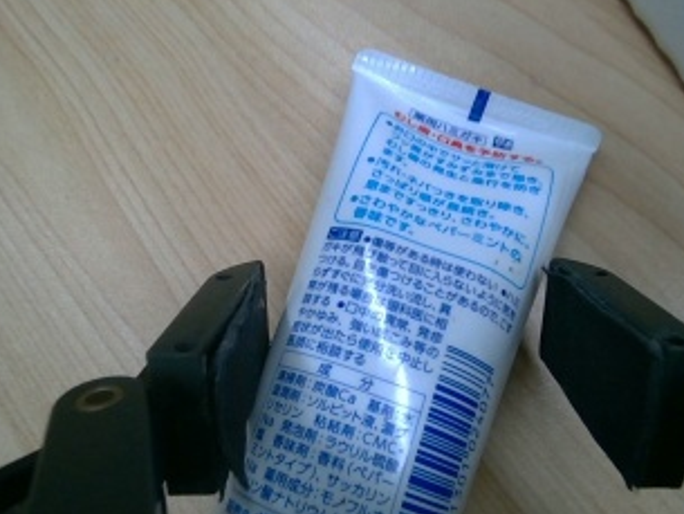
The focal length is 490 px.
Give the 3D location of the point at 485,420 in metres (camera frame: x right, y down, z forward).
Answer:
(0.028, 0.032, 0.095)

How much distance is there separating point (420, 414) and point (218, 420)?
0.132 feet

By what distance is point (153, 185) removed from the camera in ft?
0.415

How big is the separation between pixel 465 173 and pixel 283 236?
4.6 cm

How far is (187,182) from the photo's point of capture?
0.126 metres

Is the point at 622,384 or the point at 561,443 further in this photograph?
the point at 561,443

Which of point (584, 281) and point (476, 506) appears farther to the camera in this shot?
point (476, 506)

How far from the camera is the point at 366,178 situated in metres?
0.105

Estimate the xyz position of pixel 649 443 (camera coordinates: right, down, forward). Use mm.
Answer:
(42, 26, 65)

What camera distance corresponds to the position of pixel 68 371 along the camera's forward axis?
0.117m

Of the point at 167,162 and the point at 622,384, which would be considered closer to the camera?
the point at 622,384

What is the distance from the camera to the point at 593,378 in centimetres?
7.5

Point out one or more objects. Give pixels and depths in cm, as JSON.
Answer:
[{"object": "toothpaste tube", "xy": [420, 326], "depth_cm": 9.3}, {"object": "counter", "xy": [61, 158], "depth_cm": 13.0}]

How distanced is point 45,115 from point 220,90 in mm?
47

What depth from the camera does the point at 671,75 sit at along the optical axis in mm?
125

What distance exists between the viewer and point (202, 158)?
127mm

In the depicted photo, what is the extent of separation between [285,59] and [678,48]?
0.100 metres

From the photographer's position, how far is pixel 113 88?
13.3 cm
